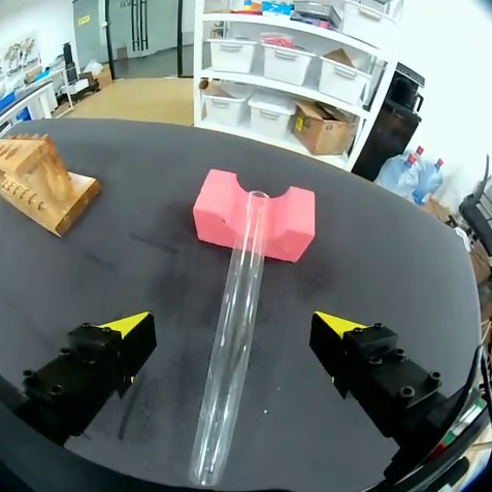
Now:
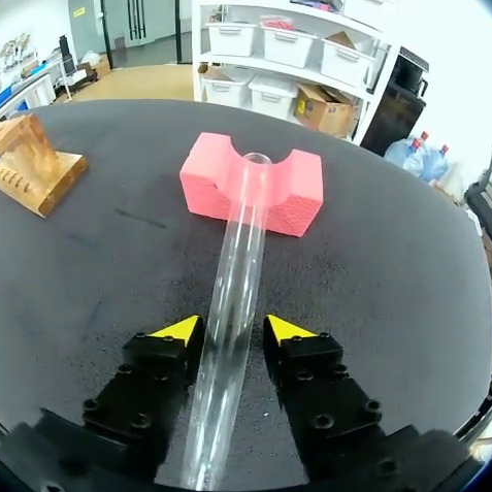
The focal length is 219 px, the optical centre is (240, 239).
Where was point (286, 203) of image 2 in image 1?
[283, 236]
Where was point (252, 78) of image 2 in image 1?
[251, 95]
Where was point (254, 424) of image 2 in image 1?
[254, 422]
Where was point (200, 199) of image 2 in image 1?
[209, 230]
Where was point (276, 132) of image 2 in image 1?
[275, 163]
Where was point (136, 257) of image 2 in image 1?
[151, 279]
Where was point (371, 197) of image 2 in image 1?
[361, 223]
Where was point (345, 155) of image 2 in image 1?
[339, 183]
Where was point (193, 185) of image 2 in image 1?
[204, 218]
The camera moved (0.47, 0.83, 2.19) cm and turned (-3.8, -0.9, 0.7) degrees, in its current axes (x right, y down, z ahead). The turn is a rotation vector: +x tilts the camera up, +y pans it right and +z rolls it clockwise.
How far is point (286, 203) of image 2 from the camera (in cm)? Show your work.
Same point in image 1: (283, 236)
Lens distortion: small
With the camera's turn undone = (283, 236) rotated by (3.8, 0.9, -0.7) degrees = (287, 221)
Disparity in y = 221 - 203 = 18 px
Pixels from centre = 221 - 239 = -18 px
Depth = (focal length * move down - pixels from centre * move ahead) / disparity = (219 * 0.83 - (-18) * 2.19) / 18 = (181.77 - (-39.42)) / 18 = 221.19 / 18 = 12.3 cm
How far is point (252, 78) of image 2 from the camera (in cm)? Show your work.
Same point in image 1: (251, 95)
Lens distortion: too large to triangulate
Depth ≈ 121.0 cm
